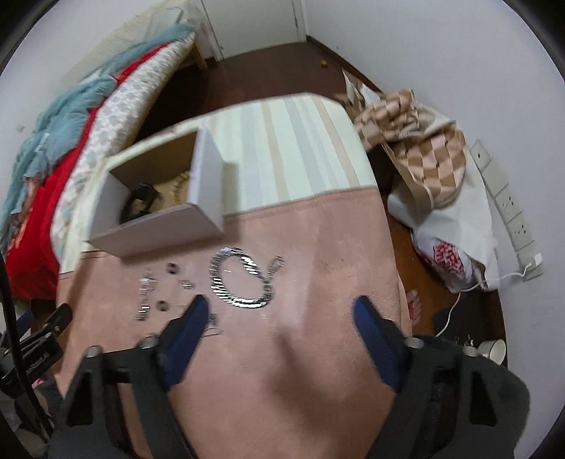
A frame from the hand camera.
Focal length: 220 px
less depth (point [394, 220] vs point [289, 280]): Point [289, 280].
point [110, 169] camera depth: 0.238 m.
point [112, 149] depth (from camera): 0.443 m.
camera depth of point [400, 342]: 0.068 m.
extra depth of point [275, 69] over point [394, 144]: 0.667 m.
